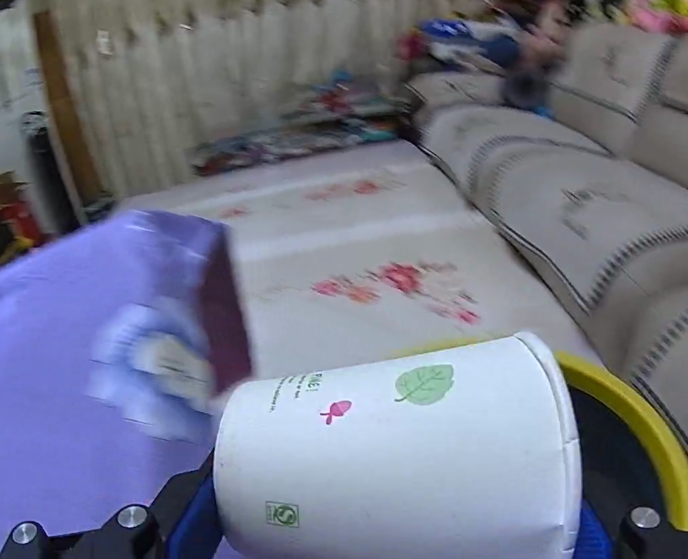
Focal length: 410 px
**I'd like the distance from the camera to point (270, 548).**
Around 8.8 cm.

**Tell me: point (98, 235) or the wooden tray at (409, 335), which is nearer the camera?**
Wooden tray not found.

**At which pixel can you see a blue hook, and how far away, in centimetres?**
Not in frame.

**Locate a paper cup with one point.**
(399, 478)

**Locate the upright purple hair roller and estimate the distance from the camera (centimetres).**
Not in frame.

